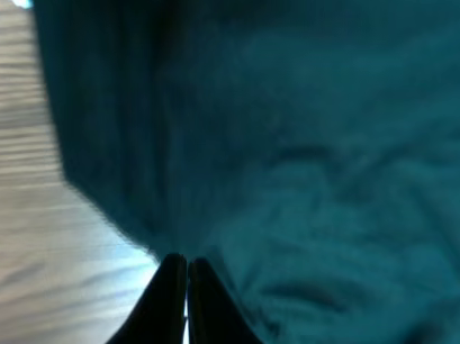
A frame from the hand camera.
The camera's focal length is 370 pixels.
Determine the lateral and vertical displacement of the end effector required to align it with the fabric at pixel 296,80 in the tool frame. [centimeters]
Move the gripper 4.3 cm to the right and 3.1 cm up.
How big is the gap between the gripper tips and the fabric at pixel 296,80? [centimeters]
8.8 cm in a straight line.
